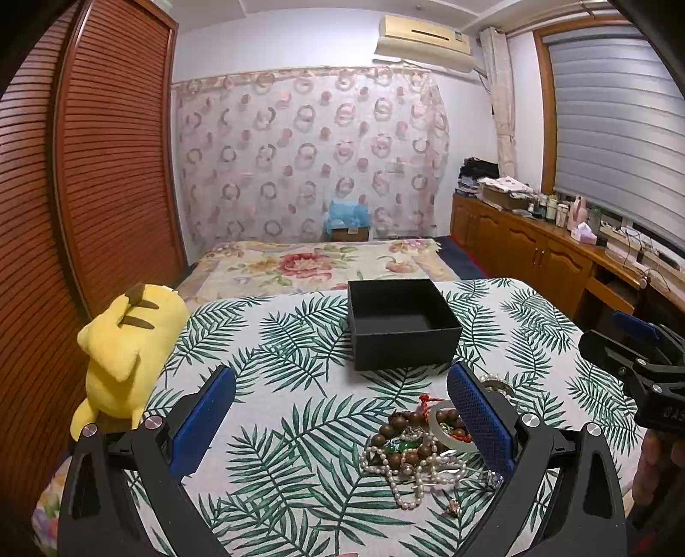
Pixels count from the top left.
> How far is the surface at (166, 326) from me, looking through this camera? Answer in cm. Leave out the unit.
55.6
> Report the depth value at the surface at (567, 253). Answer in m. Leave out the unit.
1.028
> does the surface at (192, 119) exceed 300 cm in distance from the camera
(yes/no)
no
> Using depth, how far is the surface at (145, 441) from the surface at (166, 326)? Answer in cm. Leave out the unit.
63.9
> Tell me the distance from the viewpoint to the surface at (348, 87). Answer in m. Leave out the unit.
1.650
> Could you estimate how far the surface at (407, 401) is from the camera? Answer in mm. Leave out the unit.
262
